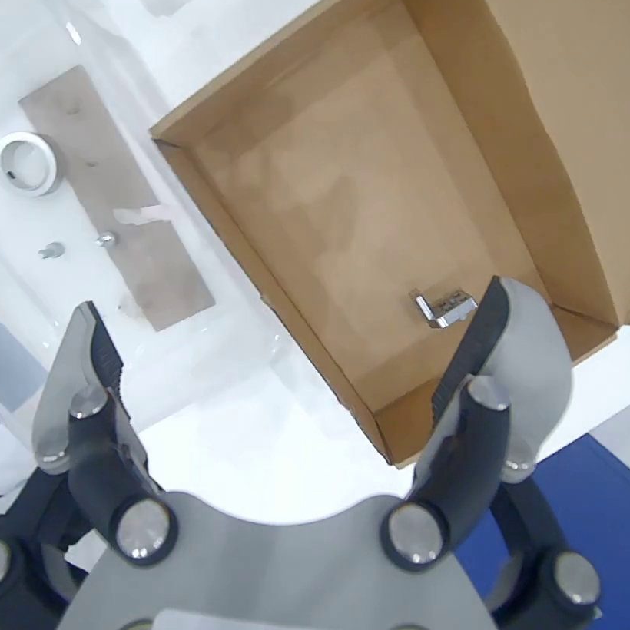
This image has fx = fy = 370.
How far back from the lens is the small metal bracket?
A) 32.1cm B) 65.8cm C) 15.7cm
A
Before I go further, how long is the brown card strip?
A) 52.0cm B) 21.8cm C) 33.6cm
B
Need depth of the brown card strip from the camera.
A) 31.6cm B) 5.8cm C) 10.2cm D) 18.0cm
A
